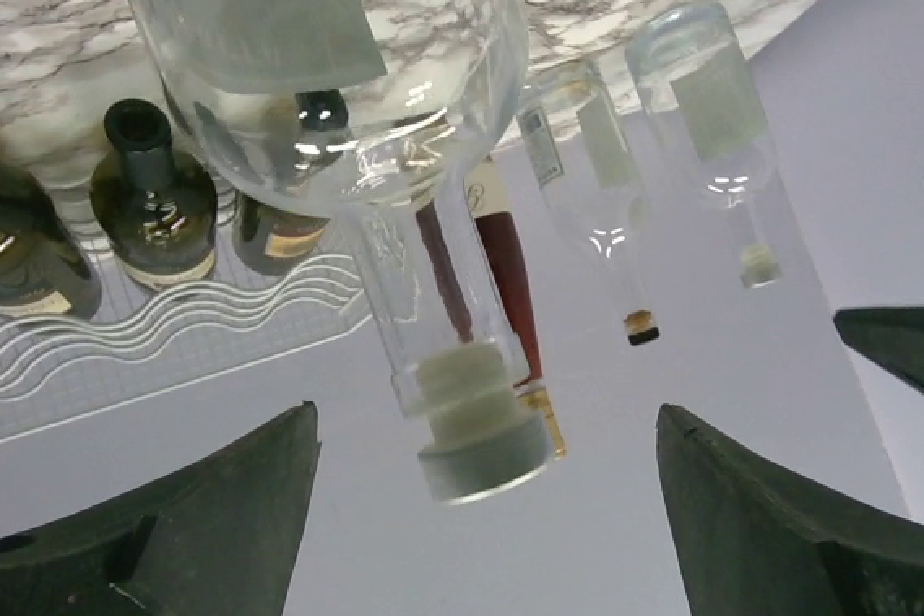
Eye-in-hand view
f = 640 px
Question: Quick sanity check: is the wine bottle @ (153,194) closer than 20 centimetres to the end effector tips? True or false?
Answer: False.

